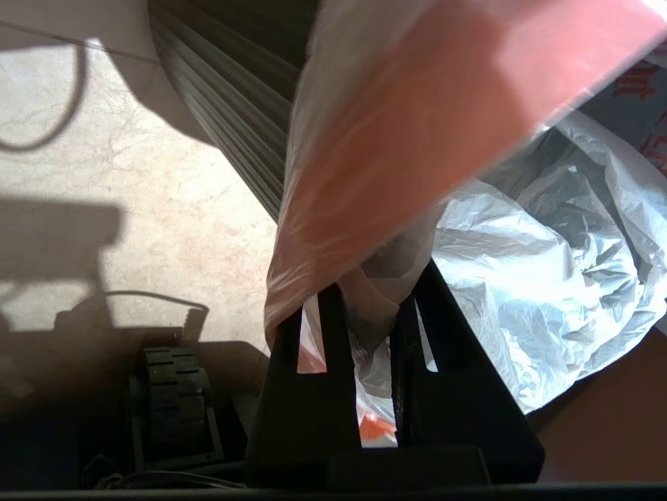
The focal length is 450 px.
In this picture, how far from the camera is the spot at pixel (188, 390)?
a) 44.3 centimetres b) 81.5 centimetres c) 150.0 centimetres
a)

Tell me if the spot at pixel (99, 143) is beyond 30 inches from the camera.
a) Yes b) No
b)

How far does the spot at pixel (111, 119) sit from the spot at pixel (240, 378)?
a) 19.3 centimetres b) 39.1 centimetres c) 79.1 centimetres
b)

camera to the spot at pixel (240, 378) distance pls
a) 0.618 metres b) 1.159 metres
a)

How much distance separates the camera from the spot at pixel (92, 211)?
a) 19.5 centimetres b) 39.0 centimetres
b)

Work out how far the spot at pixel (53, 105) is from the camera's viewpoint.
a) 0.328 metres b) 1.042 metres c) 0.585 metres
a)

